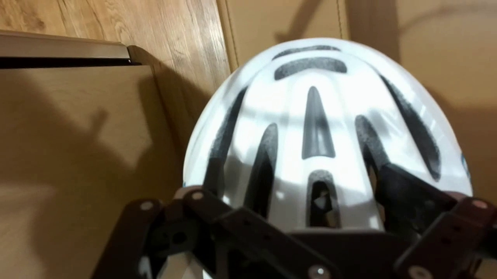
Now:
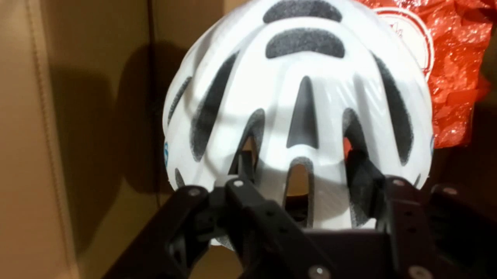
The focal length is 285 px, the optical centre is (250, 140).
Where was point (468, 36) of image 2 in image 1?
out of view
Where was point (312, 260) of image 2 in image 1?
on the gripper
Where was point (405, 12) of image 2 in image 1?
out of view
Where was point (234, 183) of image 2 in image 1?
on the gripper
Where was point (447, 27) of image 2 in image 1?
out of view
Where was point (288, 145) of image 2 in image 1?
moved
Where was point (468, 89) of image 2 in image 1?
out of view
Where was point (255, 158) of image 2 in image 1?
moved
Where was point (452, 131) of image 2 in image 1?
out of view
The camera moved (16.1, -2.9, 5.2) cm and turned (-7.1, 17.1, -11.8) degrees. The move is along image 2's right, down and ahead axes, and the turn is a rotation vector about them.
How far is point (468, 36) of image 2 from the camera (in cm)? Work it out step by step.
In image 1: out of view, so can't triangulate
Depth ≈ 38.3 cm
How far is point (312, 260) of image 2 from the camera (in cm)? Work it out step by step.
In image 1: it moves with the camera, so can't triangulate
Depth ≈ 7.3 cm
